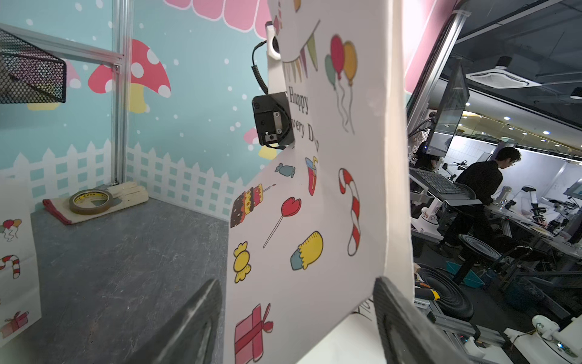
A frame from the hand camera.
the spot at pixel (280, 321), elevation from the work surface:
36 cm
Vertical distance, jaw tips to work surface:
39 cm
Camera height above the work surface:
47 cm
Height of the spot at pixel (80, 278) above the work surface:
0 cm
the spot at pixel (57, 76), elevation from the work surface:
38 cm
